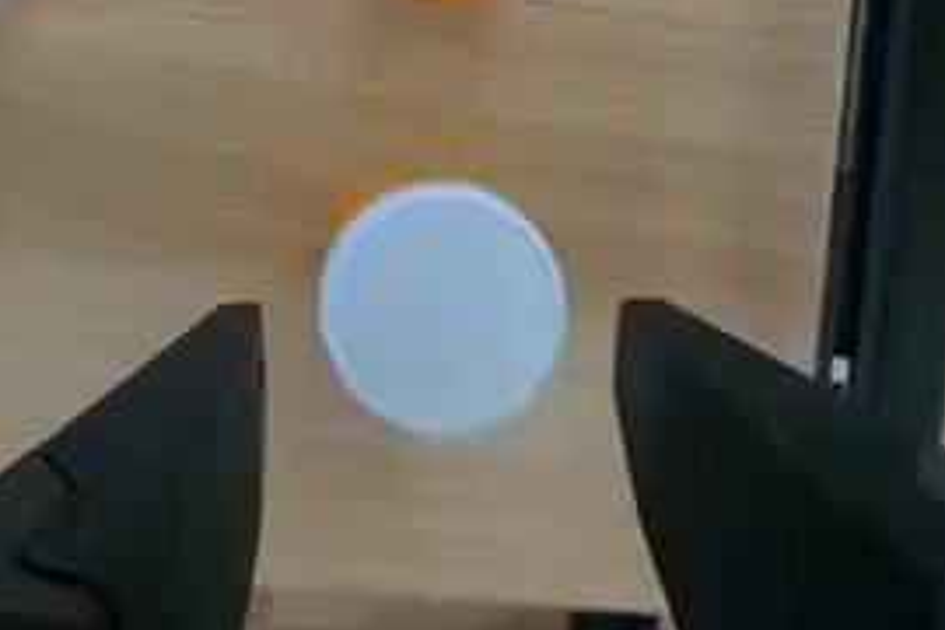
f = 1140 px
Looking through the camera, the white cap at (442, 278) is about 12.0 cm away.
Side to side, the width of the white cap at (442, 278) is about 2.6 cm.
